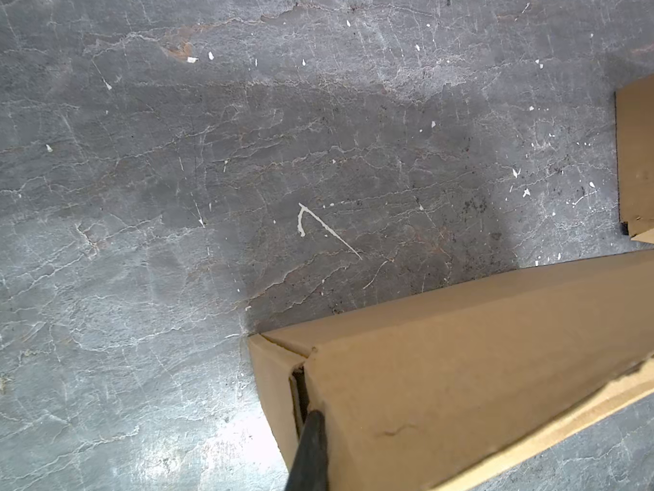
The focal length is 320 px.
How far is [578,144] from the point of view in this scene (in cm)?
38.4

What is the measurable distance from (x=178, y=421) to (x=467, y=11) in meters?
0.43

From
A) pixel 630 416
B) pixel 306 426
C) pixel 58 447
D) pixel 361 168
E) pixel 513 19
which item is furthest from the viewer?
pixel 630 416

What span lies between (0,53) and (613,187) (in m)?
0.60

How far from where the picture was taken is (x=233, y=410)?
0.24 meters

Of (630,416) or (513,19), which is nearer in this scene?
(513,19)

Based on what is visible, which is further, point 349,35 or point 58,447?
point 349,35

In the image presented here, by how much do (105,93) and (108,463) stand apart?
9.06 inches

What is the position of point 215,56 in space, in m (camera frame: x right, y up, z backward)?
(-0.085, 0.134, -0.247)

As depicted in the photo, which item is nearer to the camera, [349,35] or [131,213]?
[131,213]

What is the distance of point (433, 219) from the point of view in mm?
308

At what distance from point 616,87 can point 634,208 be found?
15.0cm

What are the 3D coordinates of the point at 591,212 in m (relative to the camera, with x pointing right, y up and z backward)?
(0.319, 0.037, -0.387)

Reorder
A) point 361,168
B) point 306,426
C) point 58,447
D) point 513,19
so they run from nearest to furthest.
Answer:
point 306,426 → point 58,447 → point 361,168 → point 513,19

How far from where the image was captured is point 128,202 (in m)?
0.22

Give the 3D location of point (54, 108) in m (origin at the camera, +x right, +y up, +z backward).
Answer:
(-0.176, 0.083, -0.212)

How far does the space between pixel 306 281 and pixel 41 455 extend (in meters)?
0.20

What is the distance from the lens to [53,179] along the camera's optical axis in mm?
210

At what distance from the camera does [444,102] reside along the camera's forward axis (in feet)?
1.04

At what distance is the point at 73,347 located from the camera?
0.21m

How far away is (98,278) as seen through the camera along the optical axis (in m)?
0.22

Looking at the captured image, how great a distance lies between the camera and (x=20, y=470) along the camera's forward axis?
0.653ft

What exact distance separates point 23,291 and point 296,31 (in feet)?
0.85
